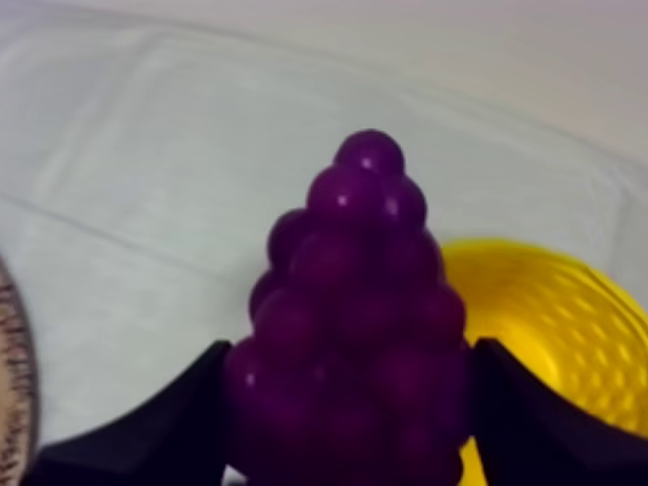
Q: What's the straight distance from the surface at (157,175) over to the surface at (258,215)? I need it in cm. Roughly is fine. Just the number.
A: 9
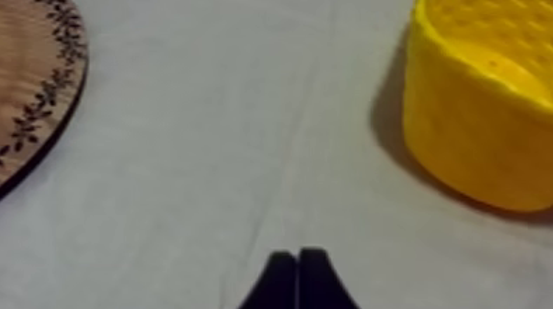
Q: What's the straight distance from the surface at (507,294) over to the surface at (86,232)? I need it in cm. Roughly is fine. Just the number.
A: 25
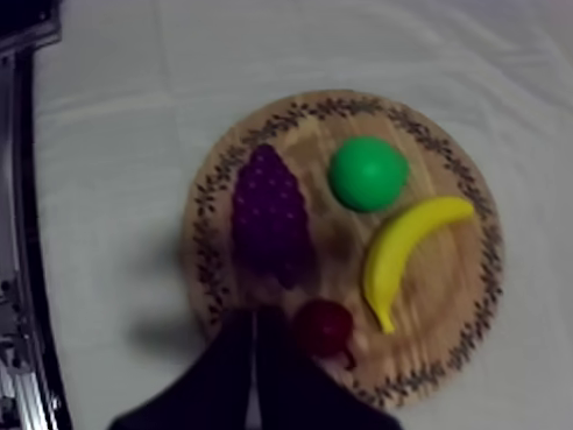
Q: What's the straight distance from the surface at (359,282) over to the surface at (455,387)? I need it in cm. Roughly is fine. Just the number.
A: 14
